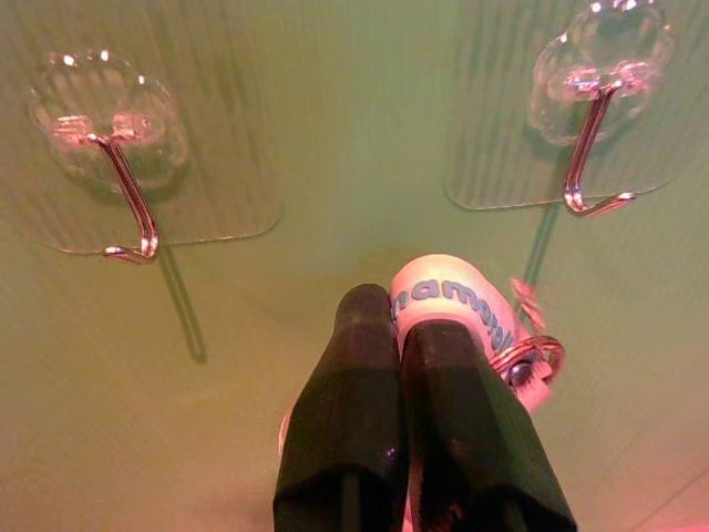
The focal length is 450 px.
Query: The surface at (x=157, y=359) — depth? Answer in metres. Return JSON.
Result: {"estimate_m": 0.153}
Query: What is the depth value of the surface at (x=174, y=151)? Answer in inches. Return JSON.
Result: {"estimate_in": 4.0}
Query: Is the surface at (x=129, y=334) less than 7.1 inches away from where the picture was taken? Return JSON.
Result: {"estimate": true}
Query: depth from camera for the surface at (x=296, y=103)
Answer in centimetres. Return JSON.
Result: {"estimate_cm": 9.8}
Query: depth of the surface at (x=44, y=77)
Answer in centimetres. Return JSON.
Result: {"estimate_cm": 8.9}
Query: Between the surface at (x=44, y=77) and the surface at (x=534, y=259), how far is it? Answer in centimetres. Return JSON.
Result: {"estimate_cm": 12.9}
